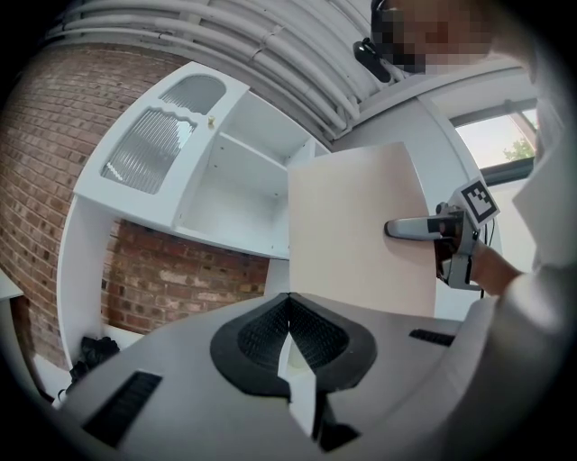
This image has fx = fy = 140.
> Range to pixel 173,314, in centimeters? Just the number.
43.0
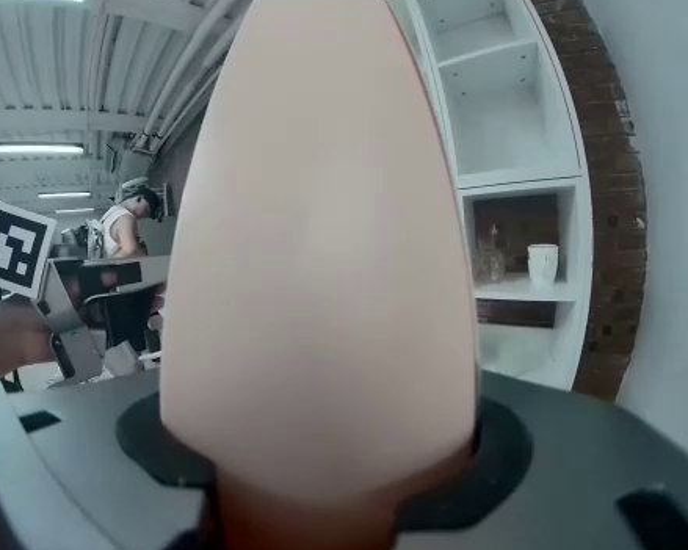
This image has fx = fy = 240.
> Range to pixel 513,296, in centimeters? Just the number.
52.4
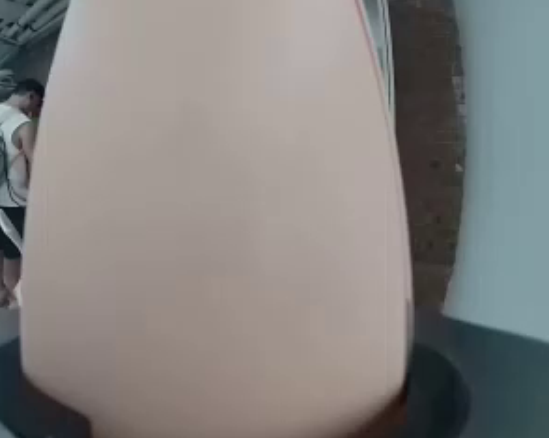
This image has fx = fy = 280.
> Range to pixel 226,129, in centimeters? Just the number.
6.0
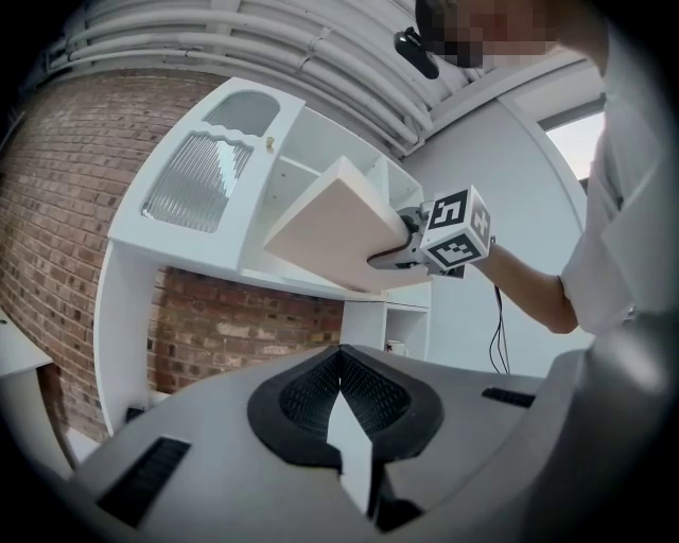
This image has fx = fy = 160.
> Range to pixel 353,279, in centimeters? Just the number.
39.8
